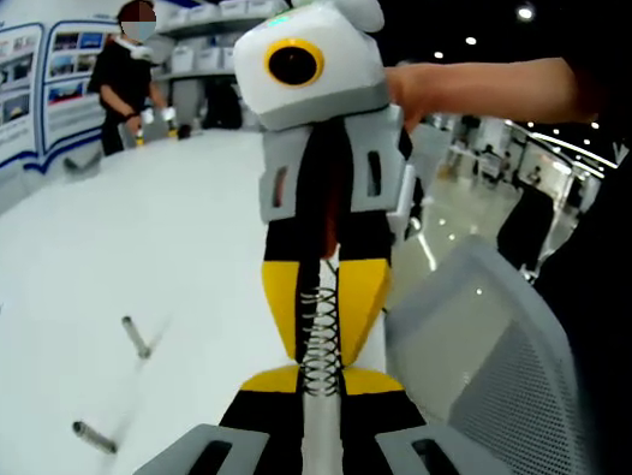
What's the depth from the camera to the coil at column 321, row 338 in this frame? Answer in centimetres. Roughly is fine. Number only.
11
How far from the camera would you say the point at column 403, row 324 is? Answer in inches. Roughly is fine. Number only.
12
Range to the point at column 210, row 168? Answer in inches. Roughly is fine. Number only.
30
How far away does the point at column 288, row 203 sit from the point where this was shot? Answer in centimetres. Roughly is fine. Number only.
13
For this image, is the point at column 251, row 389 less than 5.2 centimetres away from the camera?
no
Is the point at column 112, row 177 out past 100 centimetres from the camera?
no
